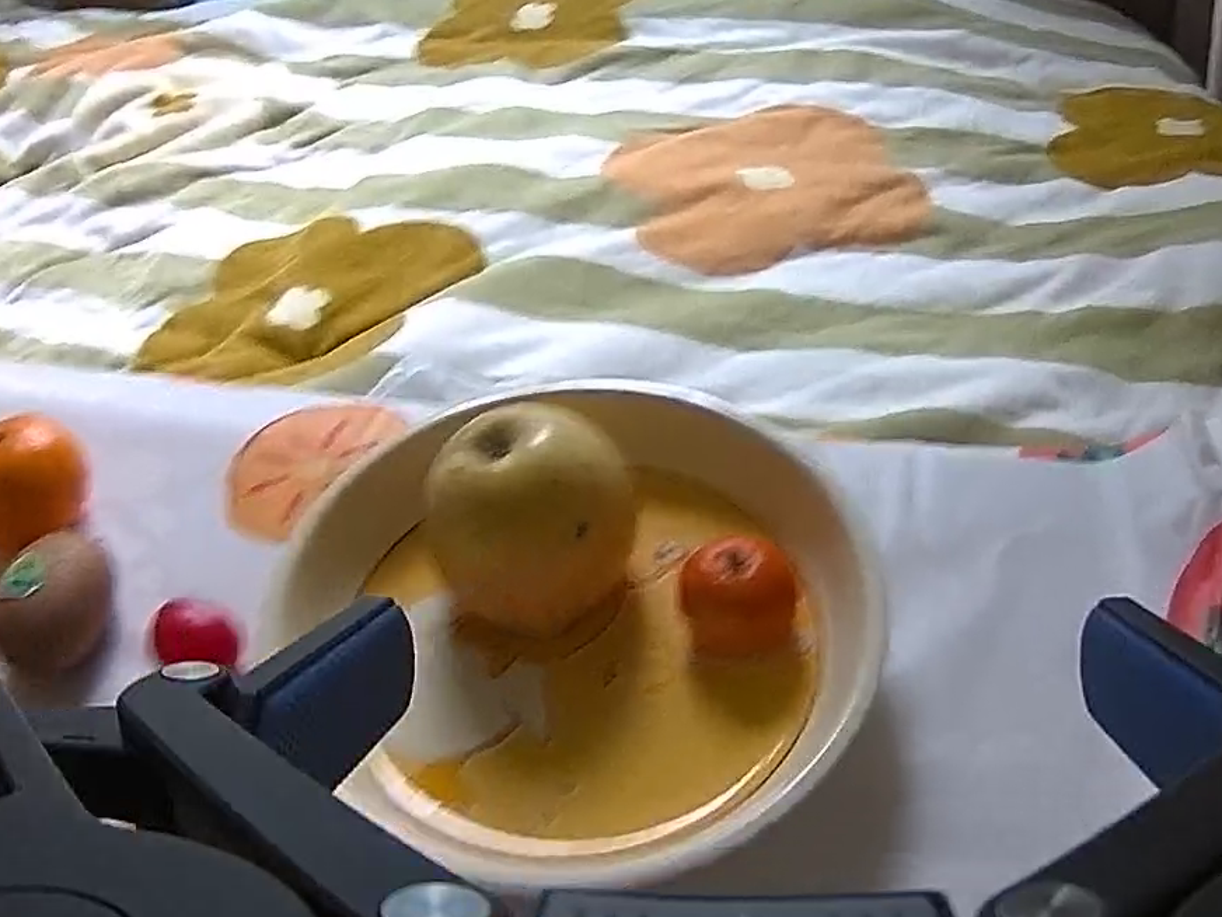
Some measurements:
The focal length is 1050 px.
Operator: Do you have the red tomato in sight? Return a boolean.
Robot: True
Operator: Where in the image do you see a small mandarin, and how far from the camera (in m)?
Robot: (739, 596), 0.322 meters
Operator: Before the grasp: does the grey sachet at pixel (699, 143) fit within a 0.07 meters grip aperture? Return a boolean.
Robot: I don't see any grey sachet in this image.
